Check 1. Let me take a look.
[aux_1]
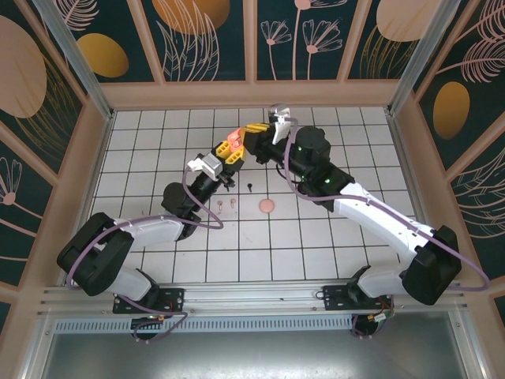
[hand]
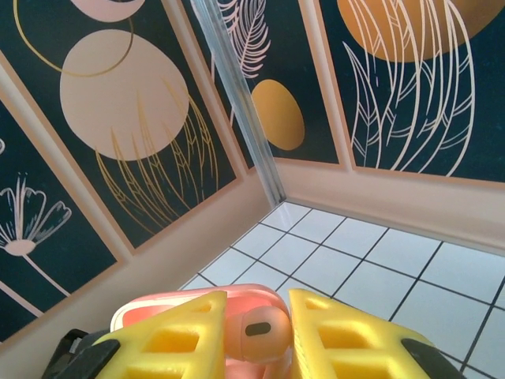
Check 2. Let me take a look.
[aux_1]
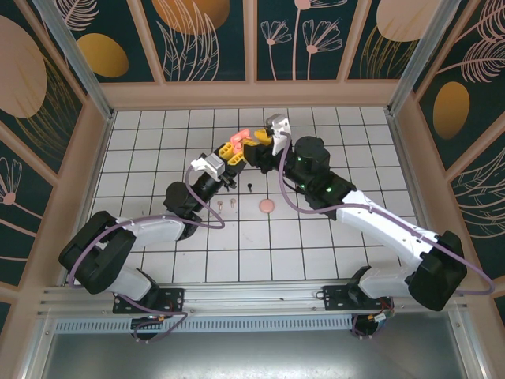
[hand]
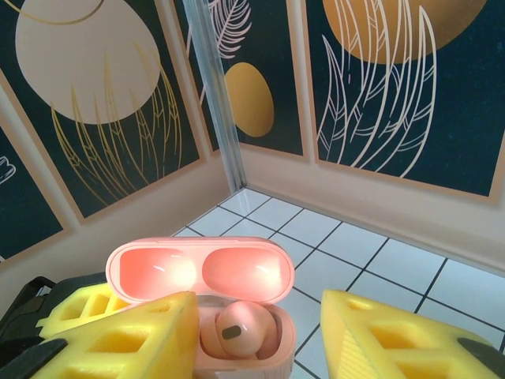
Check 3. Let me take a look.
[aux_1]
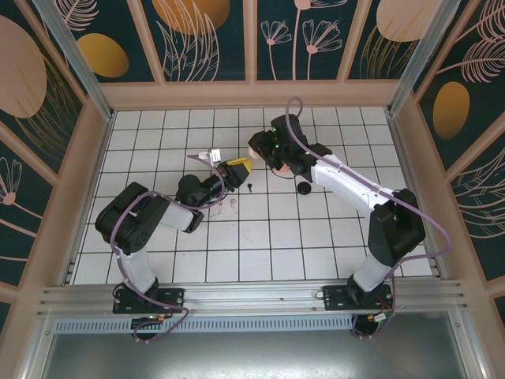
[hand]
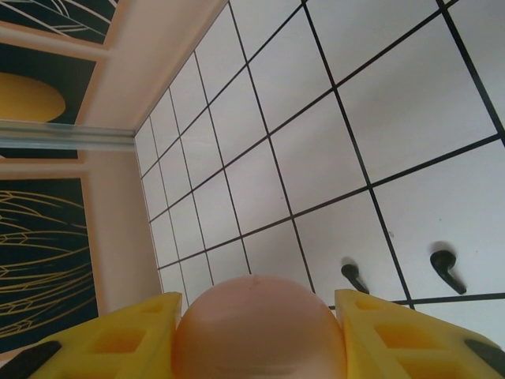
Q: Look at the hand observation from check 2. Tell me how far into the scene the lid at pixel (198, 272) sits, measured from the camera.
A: roughly 0.100 m
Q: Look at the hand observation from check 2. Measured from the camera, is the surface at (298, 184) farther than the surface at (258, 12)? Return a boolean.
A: true
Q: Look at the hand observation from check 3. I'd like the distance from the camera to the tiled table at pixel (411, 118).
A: roughly 0.243 m
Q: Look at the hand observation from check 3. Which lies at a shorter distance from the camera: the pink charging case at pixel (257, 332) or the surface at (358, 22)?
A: the pink charging case at pixel (257, 332)
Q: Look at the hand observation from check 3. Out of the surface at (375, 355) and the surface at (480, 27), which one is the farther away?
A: the surface at (480, 27)
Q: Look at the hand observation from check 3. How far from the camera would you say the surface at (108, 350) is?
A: roughly 0.070 m
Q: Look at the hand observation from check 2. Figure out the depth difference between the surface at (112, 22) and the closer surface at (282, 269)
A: roughly 0.497 m
